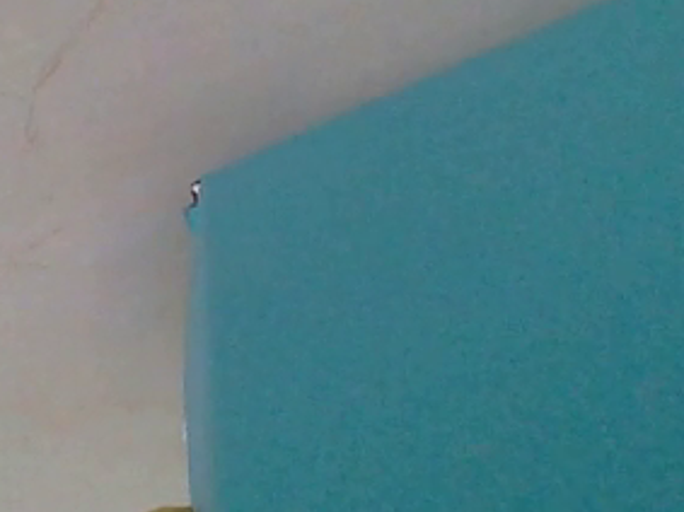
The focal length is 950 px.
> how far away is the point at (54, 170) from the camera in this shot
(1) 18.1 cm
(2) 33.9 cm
1
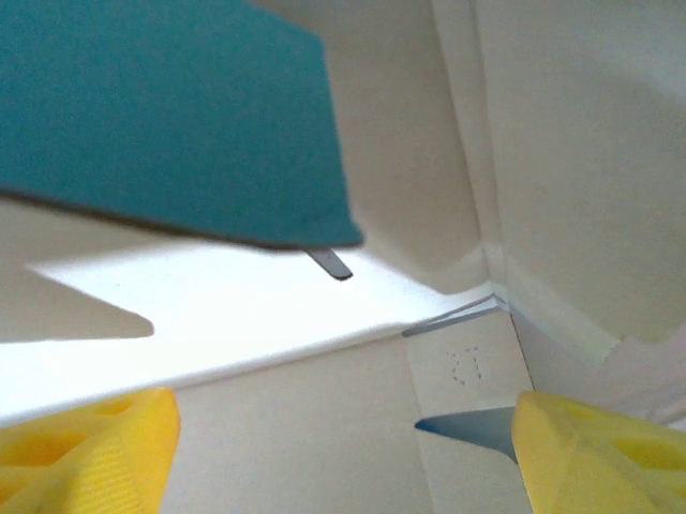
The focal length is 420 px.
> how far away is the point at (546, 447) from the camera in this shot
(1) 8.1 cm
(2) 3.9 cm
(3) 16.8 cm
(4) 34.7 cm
1
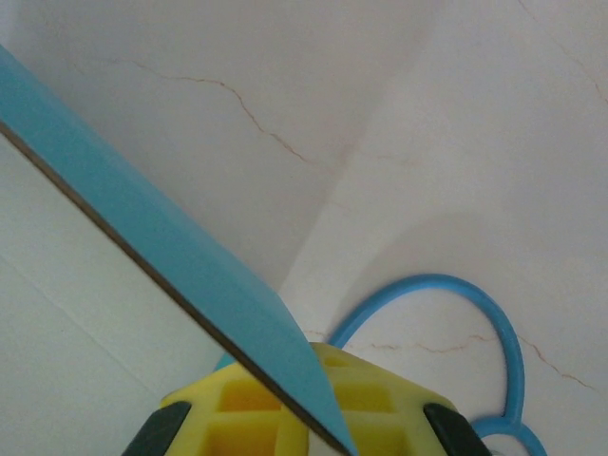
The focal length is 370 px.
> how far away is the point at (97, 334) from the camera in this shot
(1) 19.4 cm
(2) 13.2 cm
1
